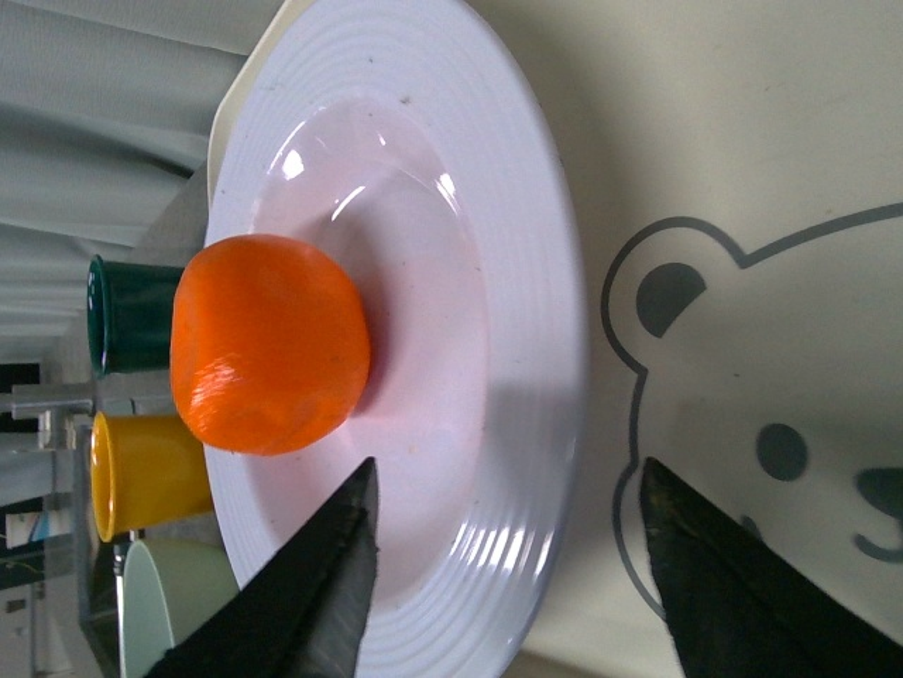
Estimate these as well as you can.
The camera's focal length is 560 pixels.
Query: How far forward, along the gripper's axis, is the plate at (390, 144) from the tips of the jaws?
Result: 11.1 centimetres
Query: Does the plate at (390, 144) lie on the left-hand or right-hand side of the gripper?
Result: left
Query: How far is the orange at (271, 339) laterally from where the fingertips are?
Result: 6.0 centimetres left
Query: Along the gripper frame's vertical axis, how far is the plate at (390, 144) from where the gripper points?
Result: 3.6 centimetres up
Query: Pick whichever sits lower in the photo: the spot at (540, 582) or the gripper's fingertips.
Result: the spot at (540, 582)
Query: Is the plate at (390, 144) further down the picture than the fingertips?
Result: no
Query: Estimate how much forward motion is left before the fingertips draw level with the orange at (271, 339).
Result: 6.5 centimetres
